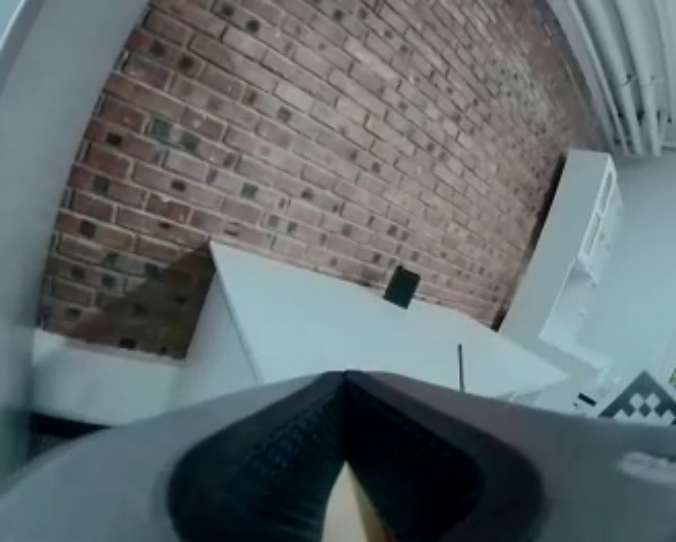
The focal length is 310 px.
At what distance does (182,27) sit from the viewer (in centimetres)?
56.9

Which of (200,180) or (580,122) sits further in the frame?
(580,122)

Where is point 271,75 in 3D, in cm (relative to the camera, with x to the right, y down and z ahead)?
(-18.2, -52.3, 72.5)

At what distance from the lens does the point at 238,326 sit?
48.3cm

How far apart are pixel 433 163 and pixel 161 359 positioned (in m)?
1.168

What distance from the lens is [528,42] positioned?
3.895 ft

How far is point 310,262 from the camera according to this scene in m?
1.022

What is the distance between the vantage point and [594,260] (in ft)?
6.097

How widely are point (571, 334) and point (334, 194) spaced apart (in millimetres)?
2246

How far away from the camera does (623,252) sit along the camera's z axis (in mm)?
2087

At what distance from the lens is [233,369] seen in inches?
20.19

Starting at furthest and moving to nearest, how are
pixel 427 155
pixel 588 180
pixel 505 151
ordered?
pixel 588 180, pixel 505 151, pixel 427 155

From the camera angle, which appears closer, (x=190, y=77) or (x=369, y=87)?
(x=190, y=77)

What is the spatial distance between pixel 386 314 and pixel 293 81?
28.50 inches

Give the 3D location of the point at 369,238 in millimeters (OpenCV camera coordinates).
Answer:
(115, -117, 1110)

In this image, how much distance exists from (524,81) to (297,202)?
1349 mm

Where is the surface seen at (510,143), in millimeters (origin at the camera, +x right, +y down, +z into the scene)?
(864, -614, 1353)

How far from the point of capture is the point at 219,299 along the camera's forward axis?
0.668m

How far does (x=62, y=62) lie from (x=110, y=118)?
1.396 feet

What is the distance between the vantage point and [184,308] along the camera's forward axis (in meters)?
0.860

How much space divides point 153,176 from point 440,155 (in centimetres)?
100.6

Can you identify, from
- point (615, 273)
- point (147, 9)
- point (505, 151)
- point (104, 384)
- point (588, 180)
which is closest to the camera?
point (147, 9)

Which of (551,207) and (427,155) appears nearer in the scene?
(427,155)
